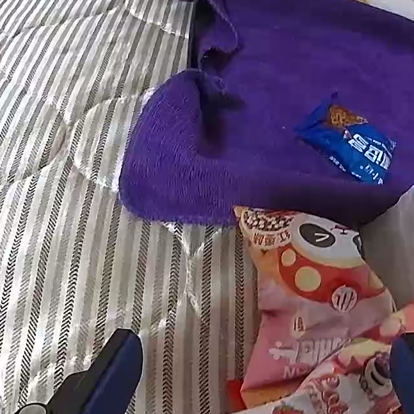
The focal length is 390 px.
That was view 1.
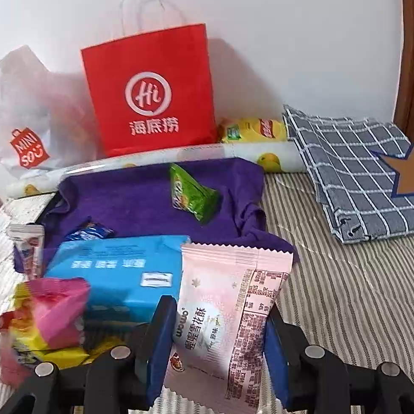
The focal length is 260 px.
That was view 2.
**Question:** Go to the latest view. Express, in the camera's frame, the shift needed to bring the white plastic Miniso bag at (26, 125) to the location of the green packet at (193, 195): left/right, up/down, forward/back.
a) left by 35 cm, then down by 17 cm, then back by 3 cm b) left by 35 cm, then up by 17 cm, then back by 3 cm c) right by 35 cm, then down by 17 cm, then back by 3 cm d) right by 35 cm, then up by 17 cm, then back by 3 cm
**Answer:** c) right by 35 cm, then down by 17 cm, then back by 3 cm

